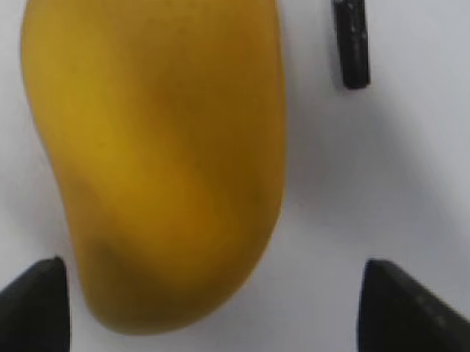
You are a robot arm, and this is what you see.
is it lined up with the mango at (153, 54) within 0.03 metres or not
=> nope
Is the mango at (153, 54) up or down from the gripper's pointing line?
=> up
